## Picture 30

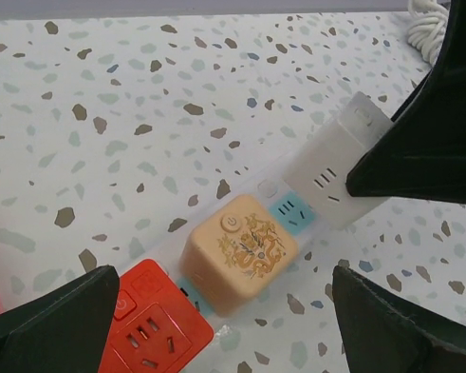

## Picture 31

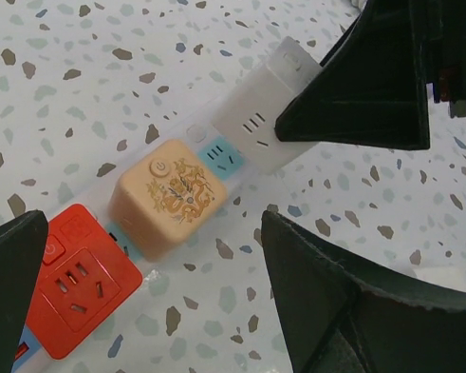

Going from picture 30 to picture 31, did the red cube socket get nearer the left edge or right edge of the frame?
left edge
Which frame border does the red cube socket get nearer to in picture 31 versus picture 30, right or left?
left
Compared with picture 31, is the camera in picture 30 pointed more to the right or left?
left
